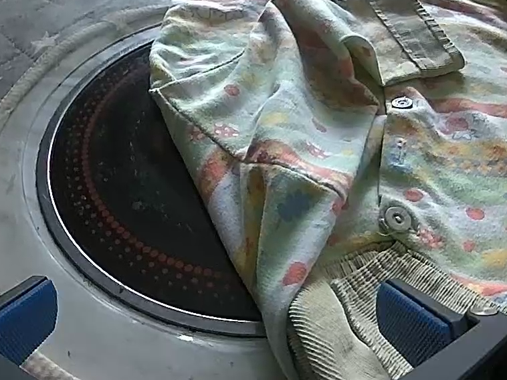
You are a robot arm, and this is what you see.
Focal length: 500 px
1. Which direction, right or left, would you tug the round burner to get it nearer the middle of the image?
Right.
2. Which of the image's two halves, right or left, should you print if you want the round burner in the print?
Left.
